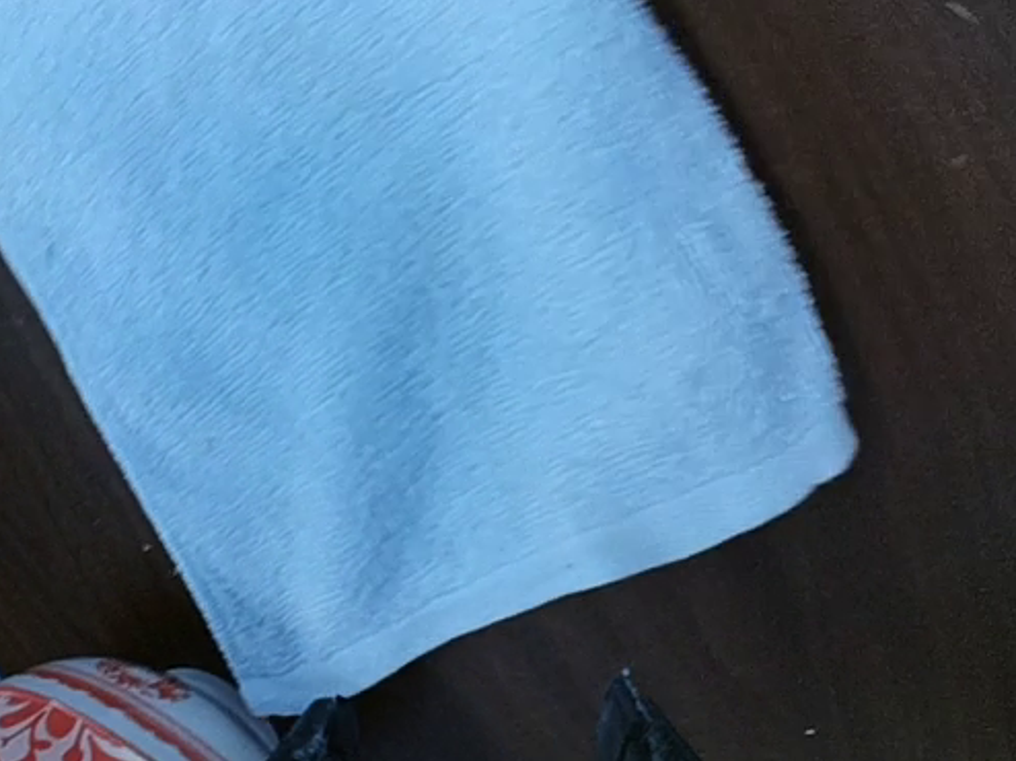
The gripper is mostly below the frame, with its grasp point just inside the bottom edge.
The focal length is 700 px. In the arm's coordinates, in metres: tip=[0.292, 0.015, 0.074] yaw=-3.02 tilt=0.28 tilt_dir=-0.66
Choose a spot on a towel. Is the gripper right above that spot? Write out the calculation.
Towel: pixel (387, 233)
Where the gripper would land: (536, 538)
Gap right in the image ≈ -0.031 m
Gap up in the image ≈ 0.068 m
Image right, in the arm's axes = (cos(yaw), sin(yaw)) = (cos(-3.02), sin(-3.02)) = (-0.993, -0.121)
Image up, in the arm's axes = (-sin(yaw), cos(yaw)) = (0.121, -0.993)
Move = gap right · image right + gap up · image up = -0.031 · (-0.993, -0.121) + 0.068 · (0.121, -0.993) = (0.039, -0.064) m
New position = tip + move = (0.292, 0.015) + (0.039, -0.064) = (0.331, -0.049) m
Distance to move = √(0.039² + (-0.064)²) = 0.075 m
Lined up (within 0.02 m)? 0.075 ≥ 0.02, so no
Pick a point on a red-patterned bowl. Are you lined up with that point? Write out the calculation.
Red-patterned bowl: pixel (122, 743)
Where the gripper would land: (536, 538)
Gap right in the image ≈ -0.090 m
Gap up in the image ≈ -0.042 m
Image right, in the arm's axes = (cos(yaw), sin(yaw)) = (cos(-3.02), sin(-3.02)) = (-0.993, -0.121)
Image up, in the arm's axes = (-sin(yaw), cos(yaw)) = (0.121, -0.993)
Move = gap right · image right + gap up · image up = -0.090 · (-0.993, -0.121) + (-0.042) · (0.121, -0.993) = (0.084, 0.053) m
New position = tip + move = (0.292, 0.015) + (0.084, 0.053) = (0.376, 0.068) m
Distance to move = √(0.084² + 0.053²) = 0.099 m
Lined up (within 0.02 m)? 0.099 ≥ 0.02, so no
